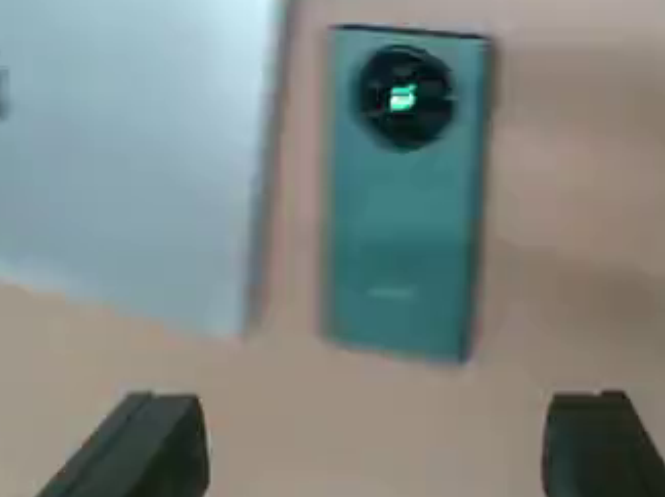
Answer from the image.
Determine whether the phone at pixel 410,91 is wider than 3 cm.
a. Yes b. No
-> a. Yes
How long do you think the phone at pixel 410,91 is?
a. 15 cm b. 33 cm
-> a. 15 cm
